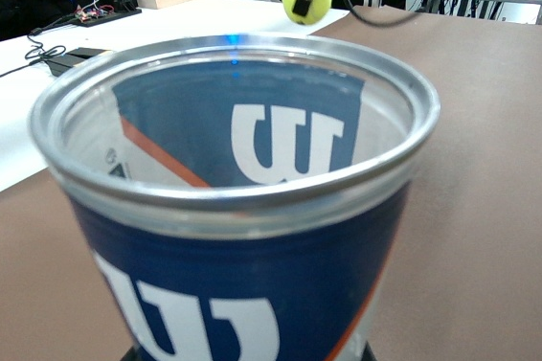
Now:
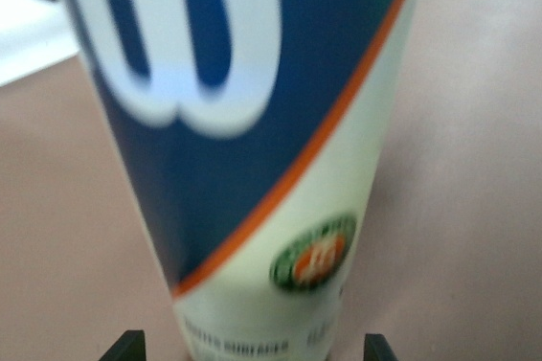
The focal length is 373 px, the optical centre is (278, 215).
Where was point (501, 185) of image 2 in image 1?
[501, 279]
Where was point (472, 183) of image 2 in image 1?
[473, 277]
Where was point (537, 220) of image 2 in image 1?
[538, 318]
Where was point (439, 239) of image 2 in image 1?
[443, 342]
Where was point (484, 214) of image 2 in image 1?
[486, 313]
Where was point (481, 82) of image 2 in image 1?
[478, 164]
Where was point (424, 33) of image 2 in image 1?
hidden
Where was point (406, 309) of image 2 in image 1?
out of view
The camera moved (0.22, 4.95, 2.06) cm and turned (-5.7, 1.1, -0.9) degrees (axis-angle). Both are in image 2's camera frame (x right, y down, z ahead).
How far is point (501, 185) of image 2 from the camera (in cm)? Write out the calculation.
Same point in image 1: (501, 279)
Lens distortion: small
Without the rotation = (501, 279) rotated by (5.7, -1.1, 0.9) degrees = (488, 244)
Parallax in y = 244 - 185 = 59 px
Pixels from centre = 244 - 215 = 29 px
Depth = (focal length * move down - pixels from centre * move ahead) / parallax = (373 * 4.95 - 29 * 2.06) / 59 = (1846.35 - 59.74) / 59 = 1786.61 / 59 = 30.3 cm
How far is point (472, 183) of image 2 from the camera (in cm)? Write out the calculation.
Same point in image 1: (473, 277)
Lens distortion: small
Without the rotation = (473, 277) rotated by (5.7, -1.1, 0.9) degrees = (461, 242)
Parallax in y = 242 - 183 = 59 px
Pixels from centre = 242 - 215 = 27 px
Depth = (focal length * move down - pixels from centre * move ahead) / parallax = (373 * 4.95 - 27 * 2.06) / 59 = (1846.35 - 55.62) / 59 = 1790.73 / 59 = 30.4 cm
